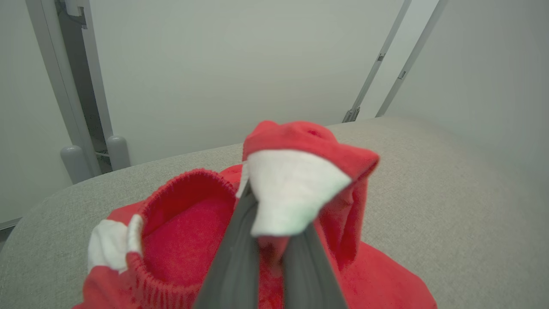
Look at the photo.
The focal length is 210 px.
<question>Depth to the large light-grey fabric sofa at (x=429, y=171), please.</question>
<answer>~16.1 in</answer>
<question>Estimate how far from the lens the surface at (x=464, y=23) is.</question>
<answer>~27.4 in</answer>
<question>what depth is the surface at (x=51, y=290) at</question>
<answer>~6.1 in</answer>
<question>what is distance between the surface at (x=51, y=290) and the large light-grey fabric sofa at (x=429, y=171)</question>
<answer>~21.8 in</answer>
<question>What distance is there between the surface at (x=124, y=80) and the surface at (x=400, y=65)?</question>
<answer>~40.5 in</answer>
